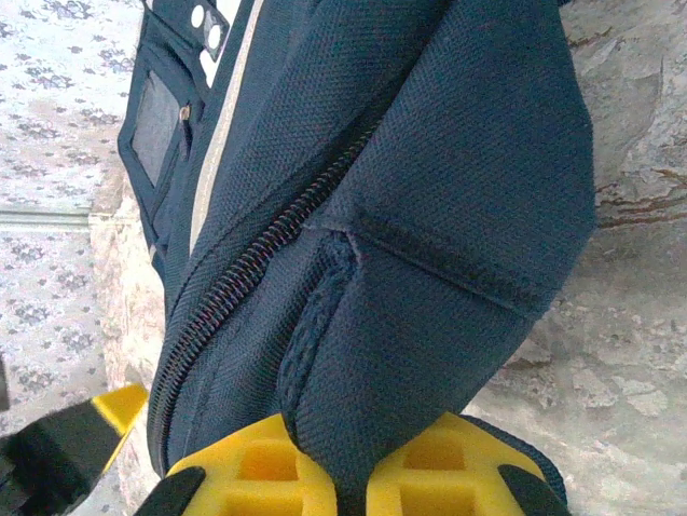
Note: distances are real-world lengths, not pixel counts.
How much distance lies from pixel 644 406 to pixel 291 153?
157mm

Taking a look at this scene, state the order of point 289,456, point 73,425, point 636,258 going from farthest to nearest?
1. point 73,425
2. point 636,258
3. point 289,456

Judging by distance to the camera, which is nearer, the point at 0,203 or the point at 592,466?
the point at 592,466

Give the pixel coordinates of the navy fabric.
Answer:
(429, 323)

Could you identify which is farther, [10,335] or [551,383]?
[10,335]

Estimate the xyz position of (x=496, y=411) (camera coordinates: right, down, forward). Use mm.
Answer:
(71, 71, 194)

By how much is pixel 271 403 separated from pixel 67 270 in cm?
86.7

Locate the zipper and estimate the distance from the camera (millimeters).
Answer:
(257, 258), 86 millimeters

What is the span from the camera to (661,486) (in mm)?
148

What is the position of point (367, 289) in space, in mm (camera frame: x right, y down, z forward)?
(4, 5, 67)

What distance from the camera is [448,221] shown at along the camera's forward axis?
0.069 meters

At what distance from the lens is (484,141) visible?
0.072 meters

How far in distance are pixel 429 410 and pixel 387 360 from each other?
0.040 ft

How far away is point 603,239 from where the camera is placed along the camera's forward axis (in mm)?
159

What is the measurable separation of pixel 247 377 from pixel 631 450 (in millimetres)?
153

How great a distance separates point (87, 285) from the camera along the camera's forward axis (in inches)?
31.47

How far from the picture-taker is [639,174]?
15.0cm

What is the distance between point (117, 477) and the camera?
0.695 metres

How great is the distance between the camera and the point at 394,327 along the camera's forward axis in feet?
0.220
